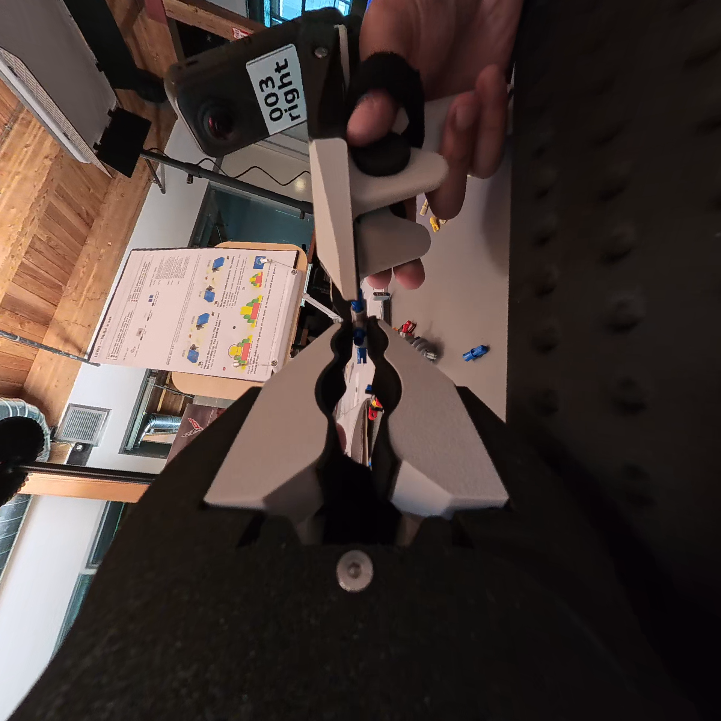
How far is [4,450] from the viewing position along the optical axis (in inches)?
50.41

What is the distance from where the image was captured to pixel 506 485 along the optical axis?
0.220ft

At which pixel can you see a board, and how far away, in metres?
(202, 312), 0.633 metres

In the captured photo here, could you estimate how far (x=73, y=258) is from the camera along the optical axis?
3.506 m

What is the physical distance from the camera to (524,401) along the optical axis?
0.359 feet

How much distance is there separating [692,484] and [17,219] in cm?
385.8

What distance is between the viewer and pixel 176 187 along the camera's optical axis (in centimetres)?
406.3

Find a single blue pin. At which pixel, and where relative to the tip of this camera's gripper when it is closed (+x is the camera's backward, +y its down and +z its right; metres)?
(475,353), offset (-0.016, 0.010, 0.064)

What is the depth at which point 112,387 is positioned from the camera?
11.420 feet

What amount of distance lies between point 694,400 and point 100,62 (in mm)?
1113

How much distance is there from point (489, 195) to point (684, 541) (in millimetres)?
202

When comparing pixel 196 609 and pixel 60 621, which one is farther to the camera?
pixel 60 621

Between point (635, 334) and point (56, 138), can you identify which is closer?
point (635, 334)

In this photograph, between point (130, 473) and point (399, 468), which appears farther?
point (130, 473)

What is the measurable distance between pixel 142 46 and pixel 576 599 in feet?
19.497

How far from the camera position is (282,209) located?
4.553 metres

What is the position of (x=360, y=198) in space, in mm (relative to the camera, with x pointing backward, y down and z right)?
(-125, -67, 0)

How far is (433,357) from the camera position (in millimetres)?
221

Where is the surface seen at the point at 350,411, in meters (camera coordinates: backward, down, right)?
(-0.415, 0.070, -0.014)
